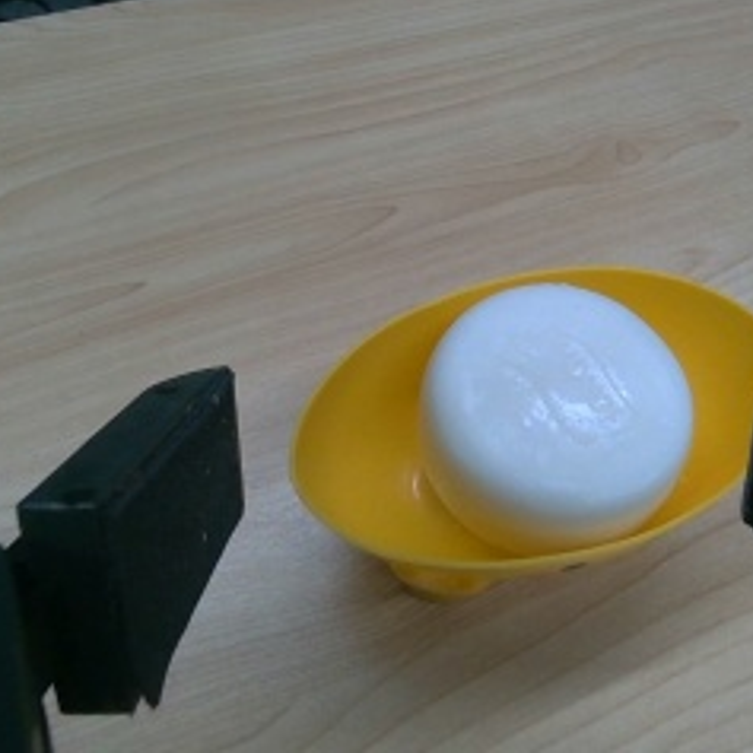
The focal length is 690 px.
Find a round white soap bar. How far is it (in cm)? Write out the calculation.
Location: (554, 392)
Edge pixels: (424, 417), (691, 417)
Span in the image = 691 - 424 = 267 px
Actual span: about 6.2 cm
Distance from the camera = focal length * actual span / span in the image = 690 * 6.2 / 267 = 16.0 cm
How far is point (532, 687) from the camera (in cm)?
18.4
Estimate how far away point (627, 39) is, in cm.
33.8
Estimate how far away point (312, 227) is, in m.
0.265
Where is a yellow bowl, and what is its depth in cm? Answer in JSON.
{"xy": [357, 474], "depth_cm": 17.3}
